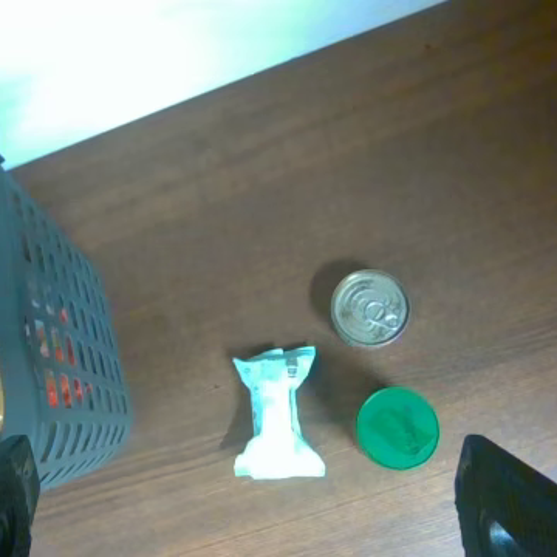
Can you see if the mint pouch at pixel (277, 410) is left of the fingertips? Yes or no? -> No
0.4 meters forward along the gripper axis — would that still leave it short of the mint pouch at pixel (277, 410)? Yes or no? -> No
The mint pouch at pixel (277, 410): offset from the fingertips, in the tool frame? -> Right by 0.024 meters; down by 0.233 meters; forward by 0.298 meters
